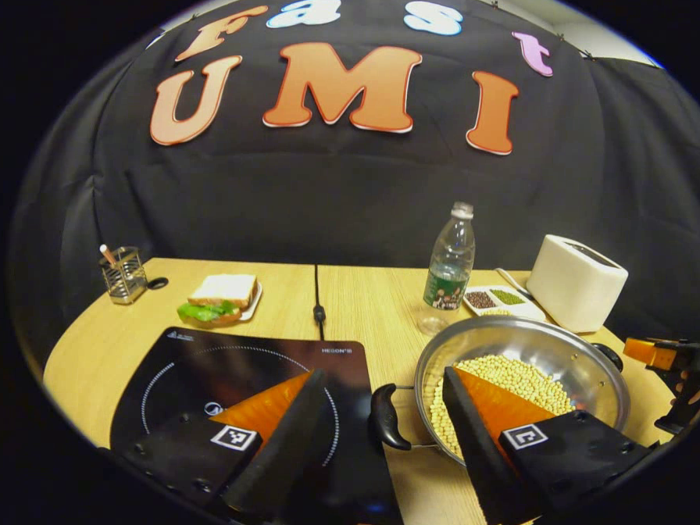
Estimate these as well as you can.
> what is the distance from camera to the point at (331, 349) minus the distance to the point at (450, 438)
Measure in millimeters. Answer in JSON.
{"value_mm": 110}
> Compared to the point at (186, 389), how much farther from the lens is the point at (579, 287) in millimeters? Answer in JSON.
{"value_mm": 124}
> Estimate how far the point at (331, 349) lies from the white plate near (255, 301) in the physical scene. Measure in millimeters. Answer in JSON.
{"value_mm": 211}
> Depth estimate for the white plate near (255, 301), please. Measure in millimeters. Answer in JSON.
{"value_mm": 416}
